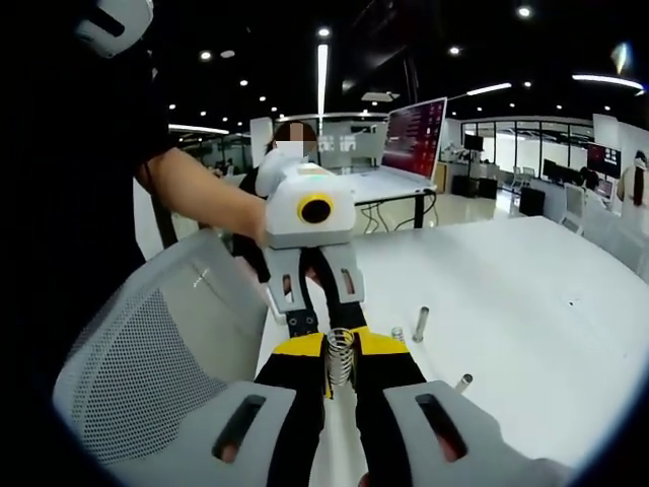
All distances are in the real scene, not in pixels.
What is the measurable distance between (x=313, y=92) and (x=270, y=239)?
18.683ft

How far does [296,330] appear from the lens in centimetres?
15.0

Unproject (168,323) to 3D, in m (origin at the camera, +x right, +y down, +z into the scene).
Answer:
(-0.186, 0.095, 0.177)

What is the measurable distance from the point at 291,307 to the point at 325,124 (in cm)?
591.2

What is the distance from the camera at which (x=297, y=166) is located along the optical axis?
0.172 meters

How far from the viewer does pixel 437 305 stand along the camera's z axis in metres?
0.328

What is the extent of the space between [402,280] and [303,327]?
306mm

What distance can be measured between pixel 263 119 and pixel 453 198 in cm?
519.7

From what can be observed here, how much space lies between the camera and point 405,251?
1.741 feet

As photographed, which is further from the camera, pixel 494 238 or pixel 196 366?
pixel 494 238

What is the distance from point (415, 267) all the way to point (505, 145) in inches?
243.23

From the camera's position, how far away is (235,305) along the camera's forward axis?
11.63 inches

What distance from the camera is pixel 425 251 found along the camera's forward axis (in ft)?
1.698

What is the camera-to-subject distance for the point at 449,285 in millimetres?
375

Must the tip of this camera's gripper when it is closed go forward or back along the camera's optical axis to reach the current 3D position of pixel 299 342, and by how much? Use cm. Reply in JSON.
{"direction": "back", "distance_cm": 3.1}

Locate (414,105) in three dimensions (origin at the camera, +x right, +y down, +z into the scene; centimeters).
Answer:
(25.6, -42.3, 55.1)

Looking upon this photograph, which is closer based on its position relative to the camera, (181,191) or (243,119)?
(181,191)

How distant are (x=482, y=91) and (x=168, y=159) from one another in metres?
5.457

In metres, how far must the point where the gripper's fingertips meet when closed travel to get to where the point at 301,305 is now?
0.049

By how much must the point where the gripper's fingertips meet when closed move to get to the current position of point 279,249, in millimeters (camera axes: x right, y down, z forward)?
(-52, -53, 64)

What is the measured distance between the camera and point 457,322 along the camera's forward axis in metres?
0.284

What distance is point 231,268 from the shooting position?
1.063 feet

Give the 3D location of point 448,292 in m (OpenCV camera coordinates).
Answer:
(0.217, 0.101, 0.356)

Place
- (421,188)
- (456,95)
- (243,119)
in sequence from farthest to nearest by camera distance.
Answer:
(243,119)
(456,95)
(421,188)

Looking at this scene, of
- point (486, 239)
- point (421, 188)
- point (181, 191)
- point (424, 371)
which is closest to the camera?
point (424, 371)

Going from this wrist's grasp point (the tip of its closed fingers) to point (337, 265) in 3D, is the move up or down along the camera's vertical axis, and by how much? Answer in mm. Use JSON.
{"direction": "up", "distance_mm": 39}

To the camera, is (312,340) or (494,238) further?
(494,238)
